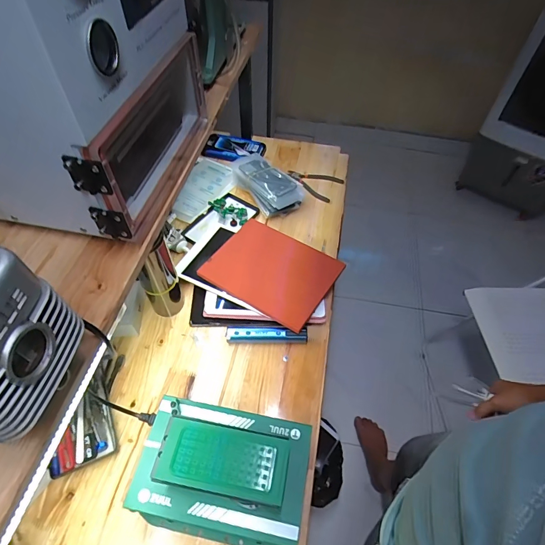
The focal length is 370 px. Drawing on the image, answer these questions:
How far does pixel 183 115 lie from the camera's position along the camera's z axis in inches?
20.91

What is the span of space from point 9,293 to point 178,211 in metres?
0.65

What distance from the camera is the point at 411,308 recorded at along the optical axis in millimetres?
1484

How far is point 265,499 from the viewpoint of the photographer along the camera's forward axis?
44.1 centimetres

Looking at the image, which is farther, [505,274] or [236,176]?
[505,274]

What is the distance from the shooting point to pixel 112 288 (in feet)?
1.38

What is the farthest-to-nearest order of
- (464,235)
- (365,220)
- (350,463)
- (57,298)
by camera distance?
(365,220) → (464,235) → (350,463) → (57,298)

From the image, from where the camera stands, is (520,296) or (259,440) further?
(520,296)

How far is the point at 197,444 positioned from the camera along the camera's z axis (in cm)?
47.6

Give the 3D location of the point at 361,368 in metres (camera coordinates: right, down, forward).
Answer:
(0.334, 0.359, 1.372)

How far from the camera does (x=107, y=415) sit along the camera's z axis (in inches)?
23.58

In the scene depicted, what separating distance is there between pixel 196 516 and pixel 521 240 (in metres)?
1.86

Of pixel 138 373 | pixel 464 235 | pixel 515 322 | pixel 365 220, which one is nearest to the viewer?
pixel 138 373

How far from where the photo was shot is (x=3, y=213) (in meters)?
0.44

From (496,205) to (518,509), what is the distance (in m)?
1.71

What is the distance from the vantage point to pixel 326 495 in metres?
0.98

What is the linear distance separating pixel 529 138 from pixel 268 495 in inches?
60.99

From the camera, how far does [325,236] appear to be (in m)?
0.85

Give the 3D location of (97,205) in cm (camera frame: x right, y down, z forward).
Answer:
(-18.9, -7.3, 39.7)

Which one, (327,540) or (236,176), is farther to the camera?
(327,540)

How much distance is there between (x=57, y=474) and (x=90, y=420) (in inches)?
3.18

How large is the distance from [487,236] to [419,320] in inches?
27.18

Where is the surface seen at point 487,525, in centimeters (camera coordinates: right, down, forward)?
(14.6, 17.2, 24.9)
